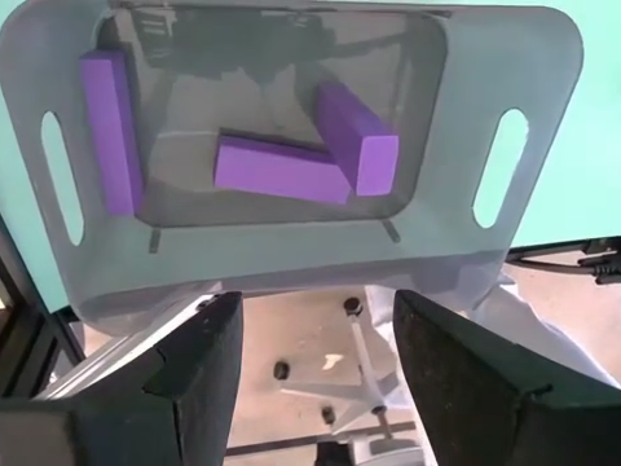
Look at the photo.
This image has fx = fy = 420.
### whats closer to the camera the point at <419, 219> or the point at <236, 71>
The point at <236, 71> is the nearer one.

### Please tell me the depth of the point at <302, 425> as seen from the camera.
It's roughly 1.743 m from the lens.

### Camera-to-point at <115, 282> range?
Approximately 0.216 m.

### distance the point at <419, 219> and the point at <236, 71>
Roughly 0.145 m in a straight line.

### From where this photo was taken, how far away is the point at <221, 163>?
It's roughly 0.225 m from the lens.

